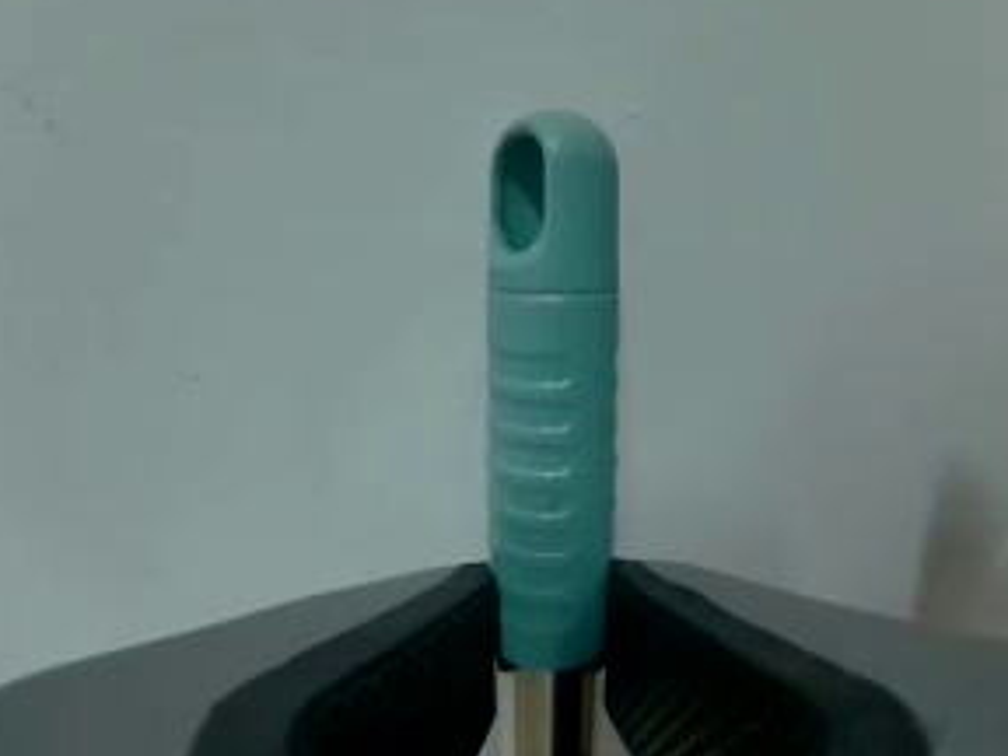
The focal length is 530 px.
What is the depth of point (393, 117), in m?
0.077
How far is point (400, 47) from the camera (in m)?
0.074
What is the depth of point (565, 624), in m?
0.088
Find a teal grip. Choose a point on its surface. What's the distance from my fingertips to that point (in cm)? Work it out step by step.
Where the fingertips would meet: at (575, 555), depth ≈ 11.0 cm
Teal grip: at (554, 180), depth ≈ 8.7 cm
Forward = object depth - fingertip depth = 8.7 - 11.0 = -2.3 cm
Right of the fingertips ≈ -0.5 cm
Down from the fingertips ≈ -7.6 cm
Distance = √(forward² + right² + down²) = √((-2.3)² + (-0.5)² + (-7.6)²) = 8.0 cm
